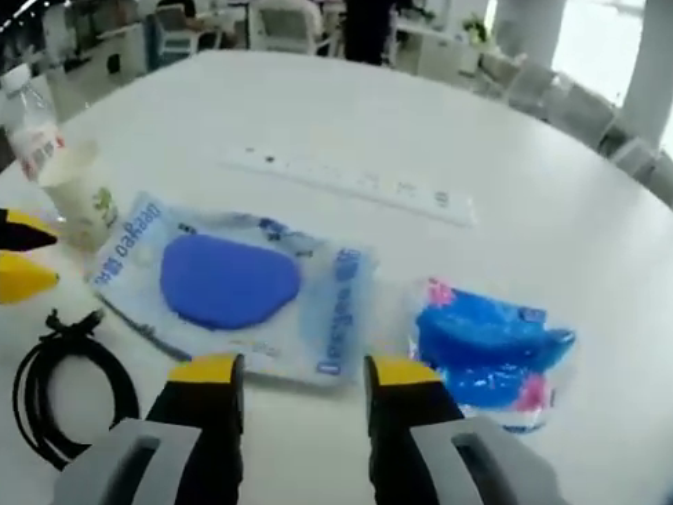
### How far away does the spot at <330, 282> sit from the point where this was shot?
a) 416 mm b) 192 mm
b) 192 mm

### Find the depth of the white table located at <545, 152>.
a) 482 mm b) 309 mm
a) 482 mm

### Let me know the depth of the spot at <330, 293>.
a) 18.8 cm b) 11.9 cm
a) 18.8 cm

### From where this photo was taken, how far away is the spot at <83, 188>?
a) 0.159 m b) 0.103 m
a) 0.159 m

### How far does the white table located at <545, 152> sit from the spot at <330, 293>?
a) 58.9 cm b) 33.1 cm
a) 58.9 cm

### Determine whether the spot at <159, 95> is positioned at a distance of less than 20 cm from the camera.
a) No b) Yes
a) No

